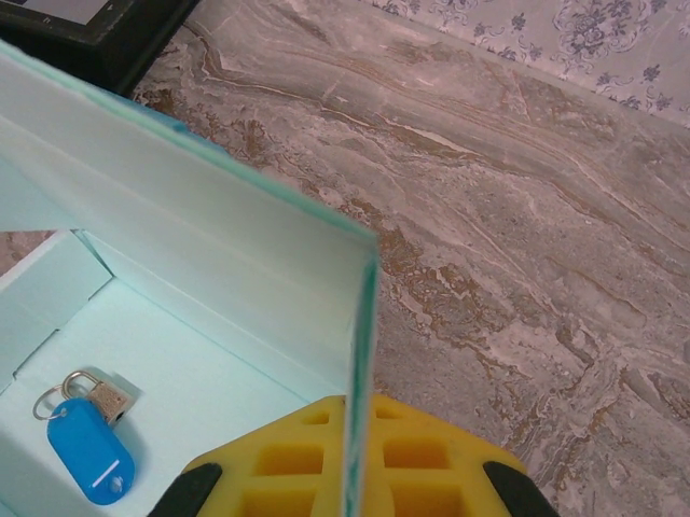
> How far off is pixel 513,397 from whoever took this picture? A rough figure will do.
roughly 0.22 m
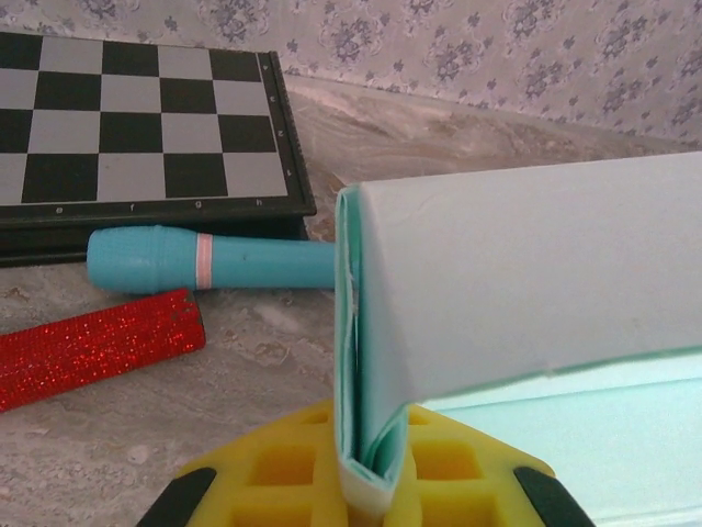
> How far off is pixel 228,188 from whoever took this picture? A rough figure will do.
roughly 0.30 m
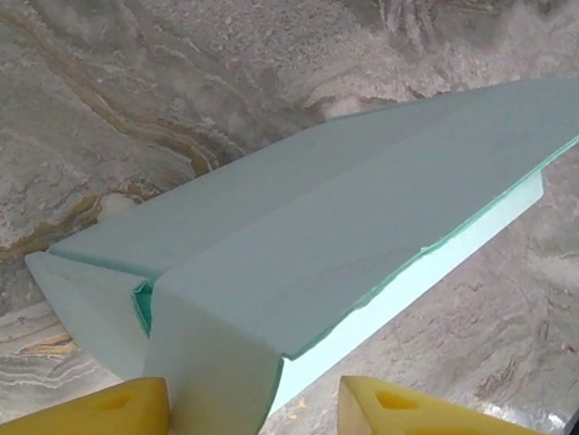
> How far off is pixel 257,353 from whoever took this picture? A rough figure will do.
roughly 0.07 m
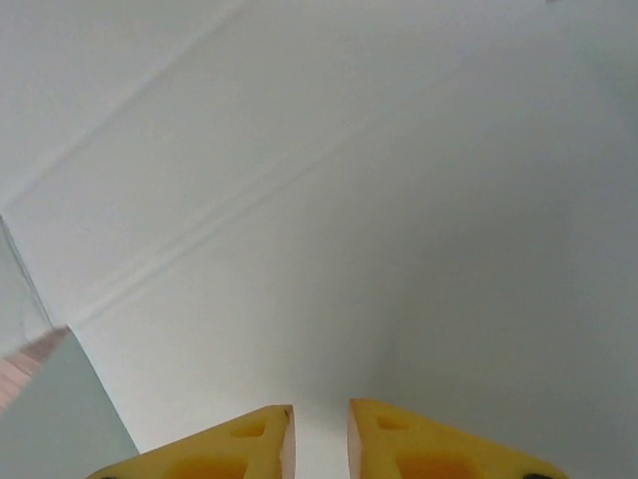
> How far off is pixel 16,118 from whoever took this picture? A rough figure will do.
roughly 0.14 m
